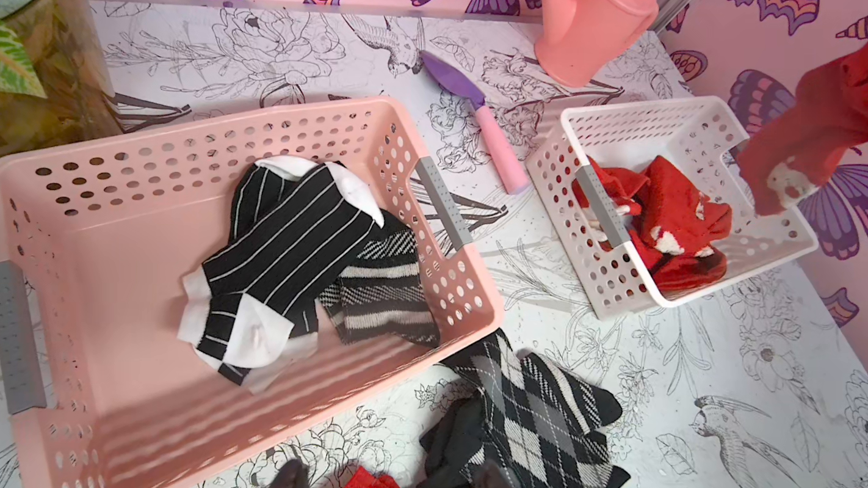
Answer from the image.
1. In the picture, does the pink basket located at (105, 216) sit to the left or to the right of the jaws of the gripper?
Left.
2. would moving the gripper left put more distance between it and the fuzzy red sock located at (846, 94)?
Yep.
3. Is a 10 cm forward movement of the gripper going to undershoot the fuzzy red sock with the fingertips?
Yep.
